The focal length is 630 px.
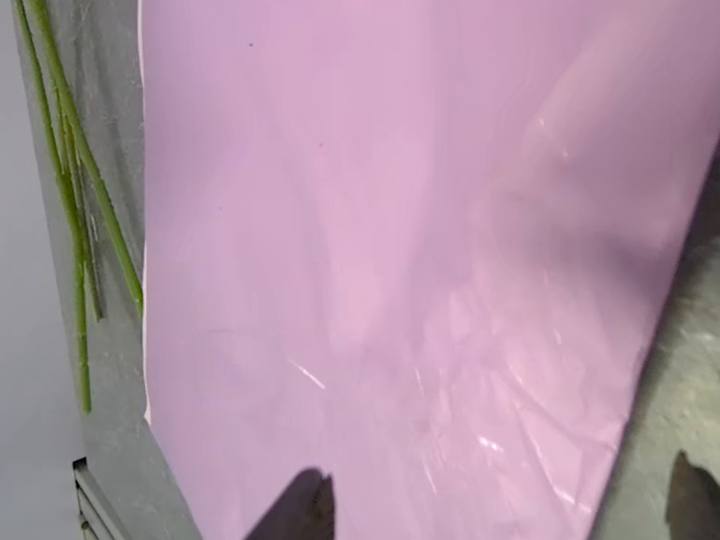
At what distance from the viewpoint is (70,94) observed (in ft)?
1.42

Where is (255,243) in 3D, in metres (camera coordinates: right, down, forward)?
(-0.036, -0.011, 0.248)

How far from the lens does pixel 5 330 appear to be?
2.096 feet

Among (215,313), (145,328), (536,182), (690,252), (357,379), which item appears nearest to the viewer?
(690,252)

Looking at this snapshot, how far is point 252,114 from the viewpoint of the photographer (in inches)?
8.82

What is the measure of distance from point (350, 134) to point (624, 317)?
0.09 meters

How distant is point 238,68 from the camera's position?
225mm

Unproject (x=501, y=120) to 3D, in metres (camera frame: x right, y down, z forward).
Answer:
(0.029, -0.028, 0.123)

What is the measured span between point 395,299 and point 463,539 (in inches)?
2.44

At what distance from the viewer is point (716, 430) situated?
0.348ft

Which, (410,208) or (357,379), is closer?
(410,208)

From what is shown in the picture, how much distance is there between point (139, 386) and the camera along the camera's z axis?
1.505 ft

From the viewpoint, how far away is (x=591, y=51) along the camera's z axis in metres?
0.10

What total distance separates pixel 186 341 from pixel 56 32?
0.795 ft

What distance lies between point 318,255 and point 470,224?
0.07 meters

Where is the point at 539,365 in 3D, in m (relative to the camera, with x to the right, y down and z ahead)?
(0.039, 0.019, 0.137)

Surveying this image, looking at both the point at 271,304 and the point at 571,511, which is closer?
the point at 571,511

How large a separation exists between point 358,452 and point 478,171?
0.372 feet

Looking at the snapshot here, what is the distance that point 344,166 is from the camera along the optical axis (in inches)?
7.00

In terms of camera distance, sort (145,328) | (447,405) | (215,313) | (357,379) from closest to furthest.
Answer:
1. (447,405)
2. (357,379)
3. (215,313)
4. (145,328)

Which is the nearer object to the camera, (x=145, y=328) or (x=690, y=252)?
(x=690, y=252)

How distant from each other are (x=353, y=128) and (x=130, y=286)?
0.27 metres

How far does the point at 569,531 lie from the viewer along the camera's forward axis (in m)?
0.14
